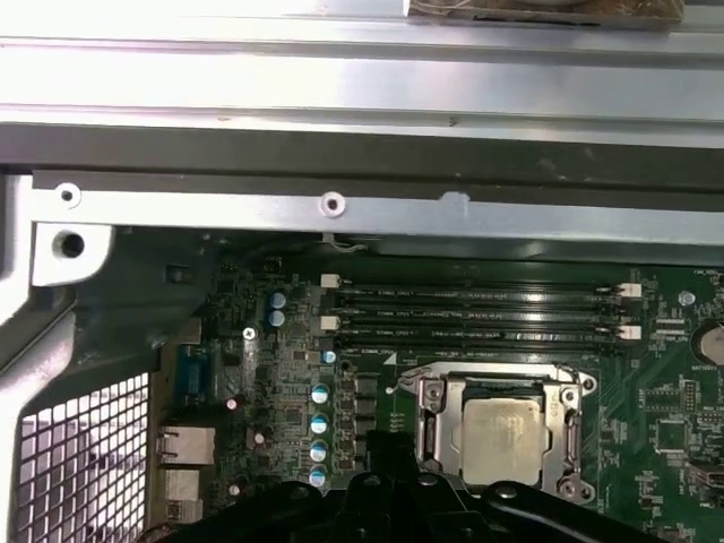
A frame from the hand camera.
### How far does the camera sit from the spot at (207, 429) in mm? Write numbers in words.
Two hundred millimetres

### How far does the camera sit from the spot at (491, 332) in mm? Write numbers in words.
Two hundred thirty-one millimetres

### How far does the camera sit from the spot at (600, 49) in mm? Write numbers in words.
Two hundred sixty-seven millimetres

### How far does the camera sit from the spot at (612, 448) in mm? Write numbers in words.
Two hundred thirty-one millimetres

